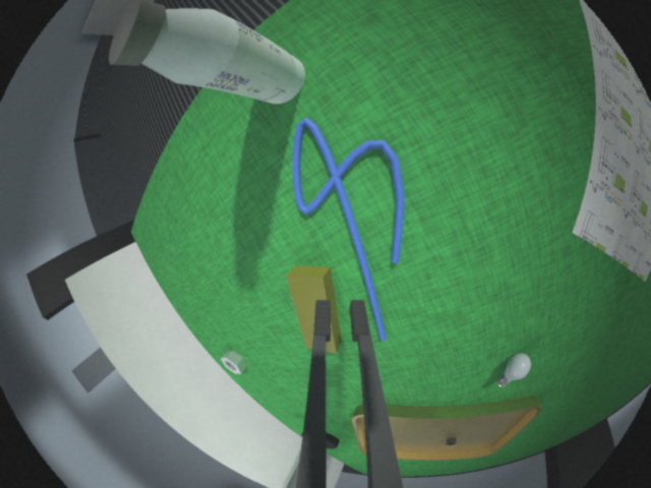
Q: Need the farther of the nut near (234, 360) and the bulb near (515, 369) from the camera.
A: nut
Q: Between the surface at (126, 283) and the block near (304, 298), which is at greater depth?
A: surface at (126, 283)
Q: camera to the tray near (465, 431) distance pls
In mm, please. Leave out the unit.
A: 221
Q: In this image, which is closer: the surface at (214, 86) or the bottle near (205, 52)?
A: bottle near (205, 52)
Q: what is distance between the bottle near (205, 52) and the tray near (465, 431)
In mm, please. Leave out the unit.
A: 520
